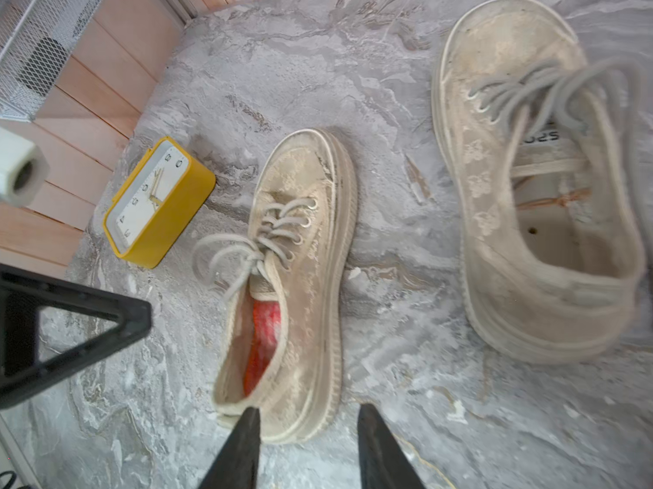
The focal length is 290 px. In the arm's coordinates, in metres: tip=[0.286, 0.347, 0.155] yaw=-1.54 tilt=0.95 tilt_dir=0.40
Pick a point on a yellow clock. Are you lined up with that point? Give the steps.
Yellow clock: pixel (159, 203)
Going straight down, the gripper lands at: (399, 405)
Gap right in the picture ~ -0.265 m
Gap up in the picture ~ 0.208 m
Picture right, in the arm's axes = (cos(yaw), sin(yaw)) = (cos(-1.54), sin(-1.54)) = (0.031, -1.000)
Picture up, in the arm's axes = (-sin(yaw), cos(yaw)) = (1.000, 0.031)
Move = gap right * picture right + gap up * picture up = -0.265 * (0.031, -1.000) + 0.208 * (1.000, 0.031) = (0.200, 0.271) m
Goal = tip + move = (0.286, 0.347) + (0.200, 0.271) = (0.486, 0.618) m
Length of the move = sqrt(0.200**2 + 0.271**2) = 0.337 m
Lined up (within 0.02 m)? 0.337 >= 0.02, so no
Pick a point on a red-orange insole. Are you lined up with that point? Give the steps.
Red-orange insole: pixel (266, 343)
Going straight down, the gripper lands at: (399, 405)
Gap right in the picture ~ -0.080 m
Gap up in the picture ~ 0.037 m
Picture right, in the arm's axes = (cos(yaw), sin(yaw)) = (cos(-1.54), sin(-1.54)) = (0.031, -1.000)
Picture up, in the arm's axes = (-sin(yaw), cos(yaw)) = (1.000, 0.031)
Move = gap right * picture right + gap up * picture up = -0.080 * (0.031, -1.000) + 0.037 * (1.000, 0.031) = (0.035, 0.081) m
Goal = tip + move = (0.286, 0.347) + (0.035, 0.081) = (0.321, 0.428) m
Length of the move = sqrt(0.035**2 + 0.081**2) = 0.088 m
Lined up (within 0.02 m)? 0.088 >= 0.02, so no
